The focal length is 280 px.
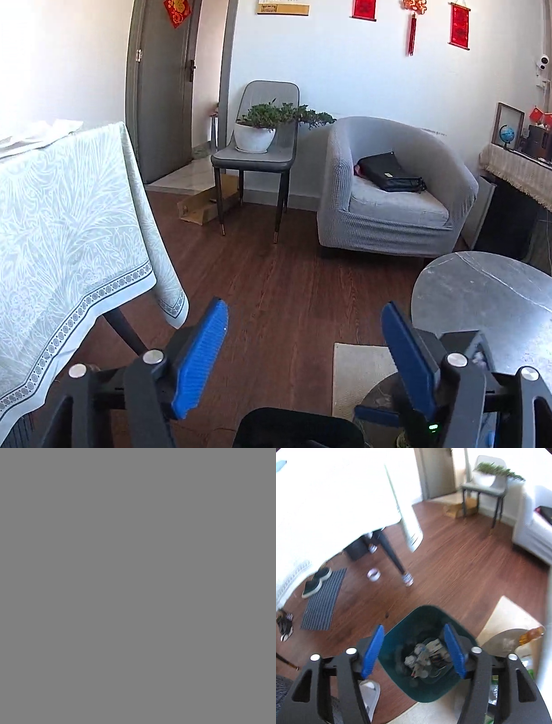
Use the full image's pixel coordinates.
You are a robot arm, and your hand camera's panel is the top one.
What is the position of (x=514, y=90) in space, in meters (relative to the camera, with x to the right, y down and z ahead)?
(1.556, -0.929, 1.164)

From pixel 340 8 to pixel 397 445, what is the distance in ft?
6.47

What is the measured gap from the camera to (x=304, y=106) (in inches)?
55.10

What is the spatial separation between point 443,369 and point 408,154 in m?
1.55

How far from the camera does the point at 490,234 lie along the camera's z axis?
53.69 inches

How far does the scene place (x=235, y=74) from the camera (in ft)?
5.13

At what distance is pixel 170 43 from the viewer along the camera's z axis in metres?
1.94

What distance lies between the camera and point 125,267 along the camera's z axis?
0.40 metres

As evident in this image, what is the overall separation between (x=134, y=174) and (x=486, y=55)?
198.8cm

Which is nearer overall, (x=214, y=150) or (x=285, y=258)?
(x=285, y=258)

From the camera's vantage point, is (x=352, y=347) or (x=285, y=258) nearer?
(x=352, y=347)

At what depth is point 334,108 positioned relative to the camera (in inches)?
60.76

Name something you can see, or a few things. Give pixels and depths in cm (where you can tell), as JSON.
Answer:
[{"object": "round grey table", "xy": [529, 330], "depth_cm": 26.1}, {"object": "pale cloth", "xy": [35, 248]}, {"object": "armchair", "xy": [394, 194], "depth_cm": 119.1}]

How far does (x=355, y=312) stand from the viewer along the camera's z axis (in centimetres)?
102.0

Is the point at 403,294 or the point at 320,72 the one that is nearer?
the point at 403,294

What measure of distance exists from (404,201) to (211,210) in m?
1.08

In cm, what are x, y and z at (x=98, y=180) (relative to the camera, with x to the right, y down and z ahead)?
(-26.2, -6.5, 34.2)

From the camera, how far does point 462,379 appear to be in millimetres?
61
